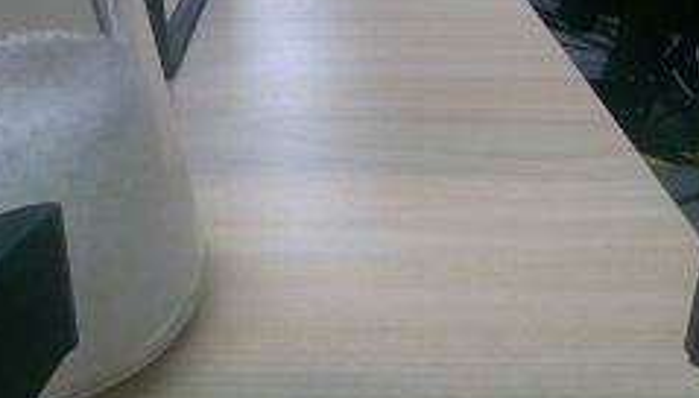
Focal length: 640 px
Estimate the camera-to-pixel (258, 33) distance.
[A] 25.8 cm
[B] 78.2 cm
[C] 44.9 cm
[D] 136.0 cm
[A]
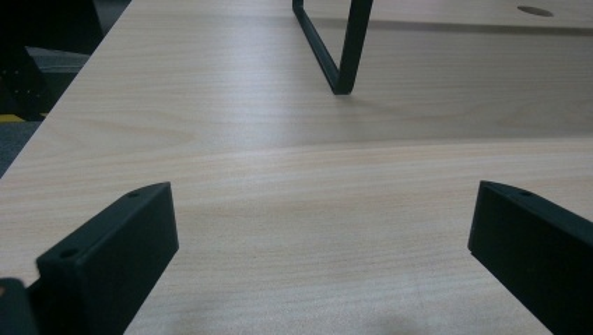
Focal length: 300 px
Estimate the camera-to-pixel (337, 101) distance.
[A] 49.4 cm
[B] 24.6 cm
[B]
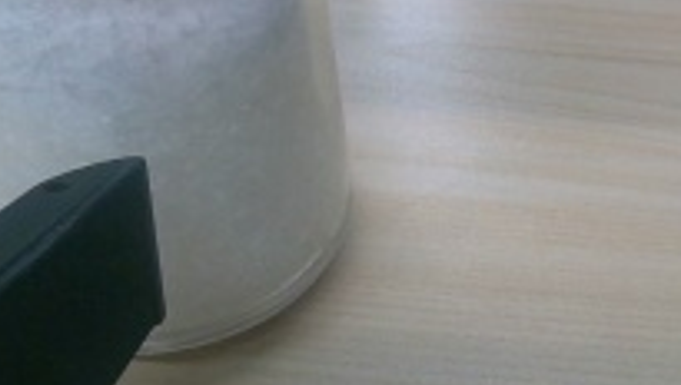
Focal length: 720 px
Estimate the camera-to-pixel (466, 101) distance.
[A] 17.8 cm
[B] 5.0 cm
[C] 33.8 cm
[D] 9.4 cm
[A]
